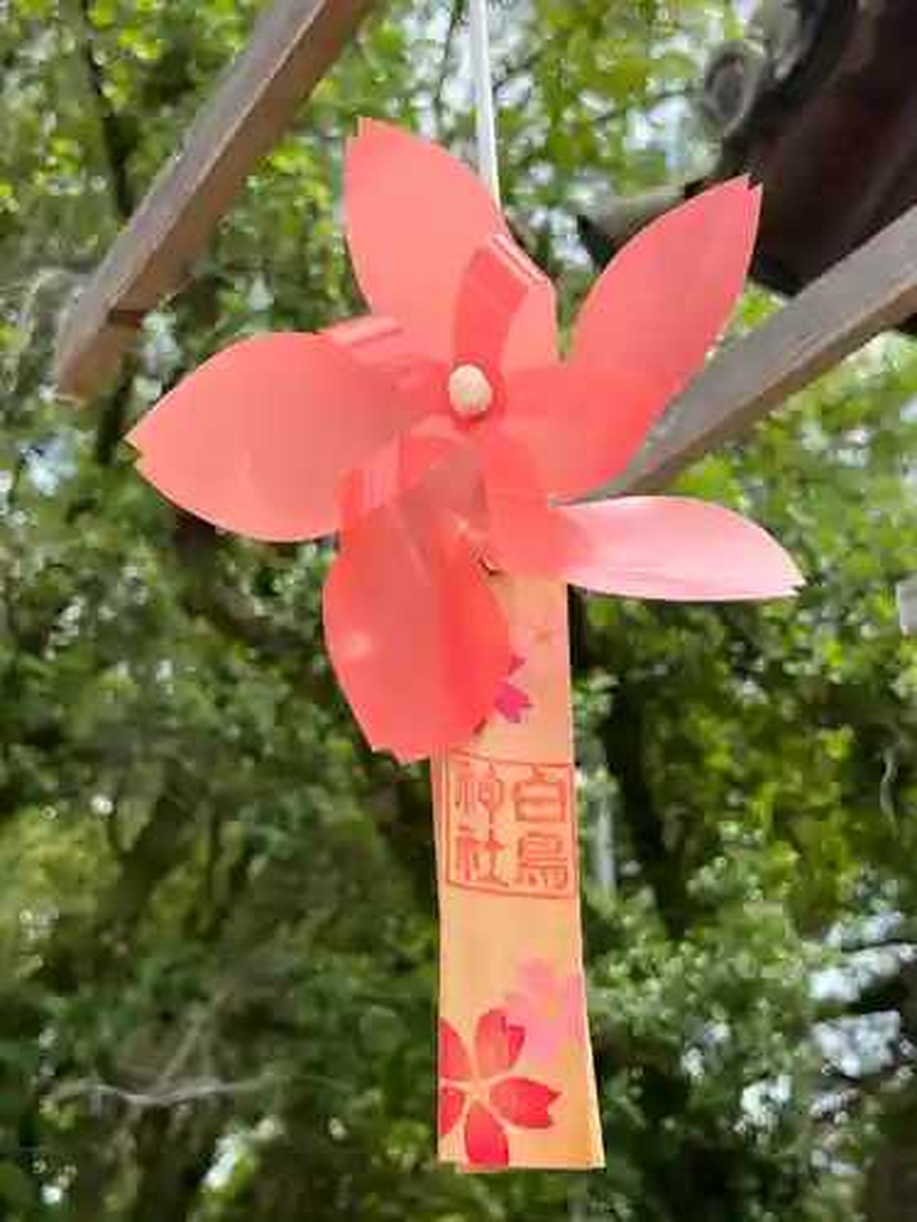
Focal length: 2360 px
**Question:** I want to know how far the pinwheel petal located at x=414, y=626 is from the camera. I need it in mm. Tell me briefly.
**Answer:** Depth: 440 mm.

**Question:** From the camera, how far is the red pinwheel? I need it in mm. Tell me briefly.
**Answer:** Roughly 442 mm from the viewpoint.

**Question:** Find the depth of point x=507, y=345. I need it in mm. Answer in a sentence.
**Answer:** I'd estimate 440 mm.

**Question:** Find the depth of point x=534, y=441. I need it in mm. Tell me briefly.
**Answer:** 441 mm, roughly.

